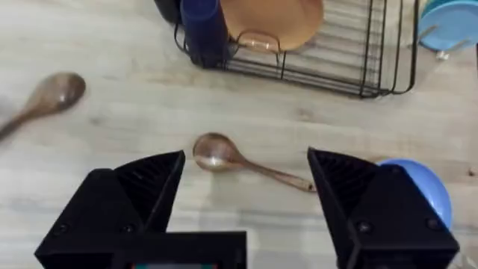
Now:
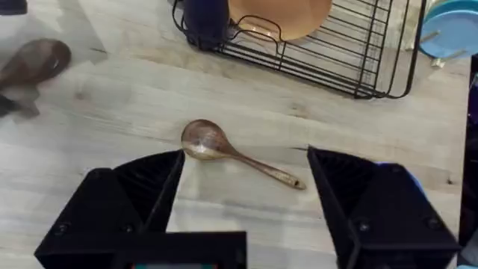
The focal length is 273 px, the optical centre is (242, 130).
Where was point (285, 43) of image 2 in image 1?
[285, 53]
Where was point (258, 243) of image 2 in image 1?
[277, 249]
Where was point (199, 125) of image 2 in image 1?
[209, 138]
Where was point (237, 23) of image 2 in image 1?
[236, 39]
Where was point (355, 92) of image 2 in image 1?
[360, 92]
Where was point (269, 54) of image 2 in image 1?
[271, 65]
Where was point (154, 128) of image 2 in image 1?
[167, 146]
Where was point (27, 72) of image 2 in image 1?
[47, 104]
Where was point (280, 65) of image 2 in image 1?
[282, 74]
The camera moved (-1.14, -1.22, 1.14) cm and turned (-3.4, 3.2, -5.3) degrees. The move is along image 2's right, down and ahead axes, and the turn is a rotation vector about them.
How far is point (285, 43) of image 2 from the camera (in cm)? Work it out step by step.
In image 1: (285, 53)
Lens distortion: small
With the camera's turn undone = (285, 53) rotated by (3.4, -3.2, 5.3) degrees = (278, 40)
Parallax in x = 278 - 285 = -7 px, too small to triangulate
Depth ≈ 52.8 cm
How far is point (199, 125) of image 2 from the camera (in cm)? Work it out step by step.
In image 1: (209, 138)
Lens distortion: small
With the camera's turn undone = (209, 138) rotated by (3.4, -3.2, 5.3) degrees = (194, 118)
Parallax in y = 118 - 125 = -7 px, too small to triangulate
Depth ≈ 47.5 cm
